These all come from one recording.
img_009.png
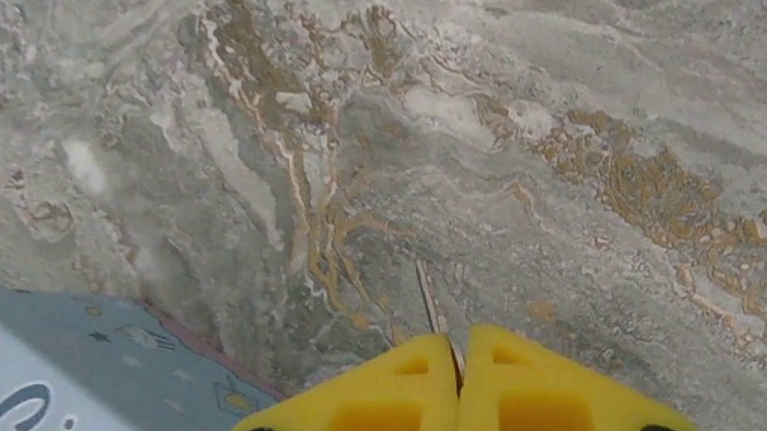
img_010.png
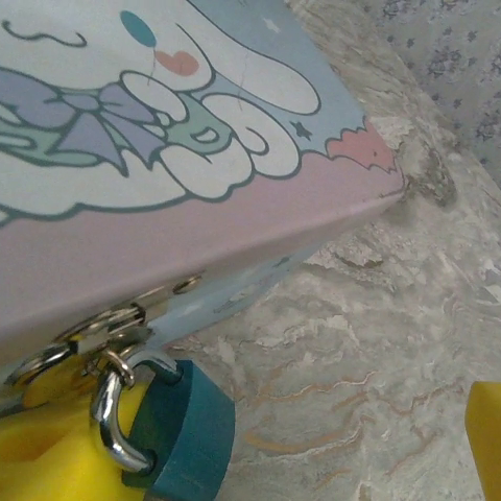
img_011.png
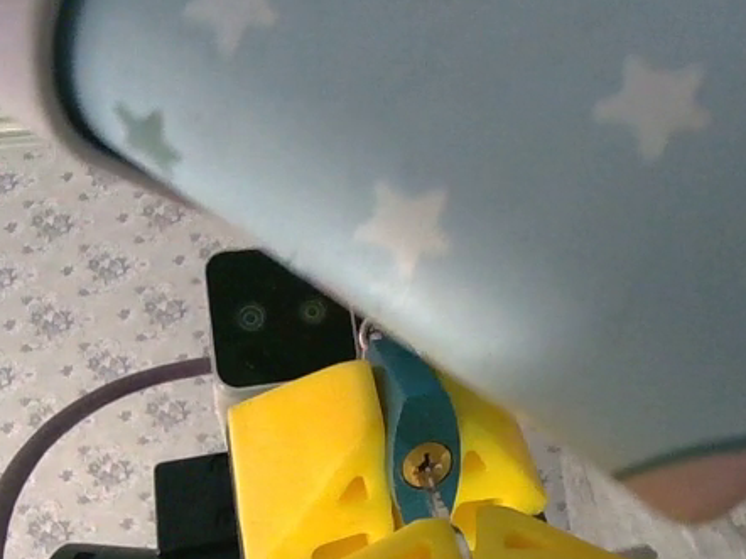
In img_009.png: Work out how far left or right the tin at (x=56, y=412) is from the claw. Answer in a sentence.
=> Measured left/right from the fingertips, the tin at (x=56, y=412) sits 9.1 cm left.
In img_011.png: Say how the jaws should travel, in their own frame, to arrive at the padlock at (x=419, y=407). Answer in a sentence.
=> For the tool tip to get to the padlock at (x=419, y=407), move it 0.7 cm left, 1.3 cm up and 1.5 cm forward.
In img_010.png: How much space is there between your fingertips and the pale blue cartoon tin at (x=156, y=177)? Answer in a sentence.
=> The pale blue cartoon tin at (x=156, y=177) sits 6.2 cm from the gripper's fingertips.
